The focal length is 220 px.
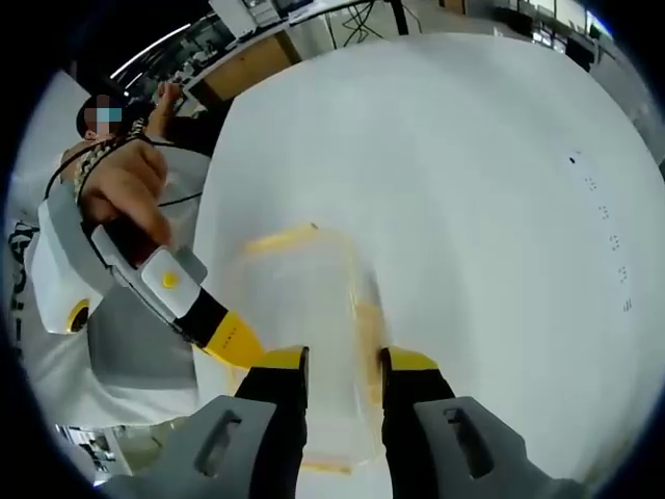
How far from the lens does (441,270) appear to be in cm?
18.5

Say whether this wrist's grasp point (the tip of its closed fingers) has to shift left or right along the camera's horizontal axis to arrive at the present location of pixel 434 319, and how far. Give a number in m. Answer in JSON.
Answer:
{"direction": "right", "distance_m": 0.071}

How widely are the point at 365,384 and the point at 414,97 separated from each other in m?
0.373

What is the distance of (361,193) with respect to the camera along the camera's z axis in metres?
0.233

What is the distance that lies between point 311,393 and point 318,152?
28.9 centimetres

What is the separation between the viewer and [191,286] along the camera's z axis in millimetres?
82

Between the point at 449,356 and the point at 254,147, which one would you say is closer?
the point at 449,356

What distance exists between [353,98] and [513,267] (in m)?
0.327

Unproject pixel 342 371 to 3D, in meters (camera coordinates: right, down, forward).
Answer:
(0.001, 0.111, 0.187)

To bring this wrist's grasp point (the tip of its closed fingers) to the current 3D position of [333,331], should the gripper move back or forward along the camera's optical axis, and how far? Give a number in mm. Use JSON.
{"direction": "forward", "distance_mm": 73}

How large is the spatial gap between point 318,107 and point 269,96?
0.606 feet

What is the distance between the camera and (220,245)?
284 mm

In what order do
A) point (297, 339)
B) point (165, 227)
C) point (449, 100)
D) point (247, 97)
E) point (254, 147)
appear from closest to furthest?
point (165, 227), point (297, 339), point (449, 100), point (254, 147), point (247, 97)

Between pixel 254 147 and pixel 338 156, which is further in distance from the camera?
pixel 254 147

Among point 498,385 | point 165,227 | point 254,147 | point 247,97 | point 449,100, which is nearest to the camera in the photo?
point 165,227

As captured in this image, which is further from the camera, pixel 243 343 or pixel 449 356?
pixel 449 356

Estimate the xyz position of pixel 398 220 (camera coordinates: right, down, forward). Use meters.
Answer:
(0.057, -0.032, 0.211)

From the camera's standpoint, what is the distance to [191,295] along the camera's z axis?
8.1 cm

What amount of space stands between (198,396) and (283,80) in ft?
2.177

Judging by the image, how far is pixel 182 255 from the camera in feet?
0.306

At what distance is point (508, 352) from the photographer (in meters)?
0.141

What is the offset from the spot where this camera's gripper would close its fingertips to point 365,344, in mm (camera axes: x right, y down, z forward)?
(11, 27, 60)

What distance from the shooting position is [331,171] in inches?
10.04

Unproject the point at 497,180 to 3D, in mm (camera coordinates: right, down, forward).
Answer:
(170, -80, 186)

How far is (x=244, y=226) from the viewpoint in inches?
10.93

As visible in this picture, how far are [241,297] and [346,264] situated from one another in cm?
13.7

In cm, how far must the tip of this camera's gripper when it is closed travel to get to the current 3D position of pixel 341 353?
7.6
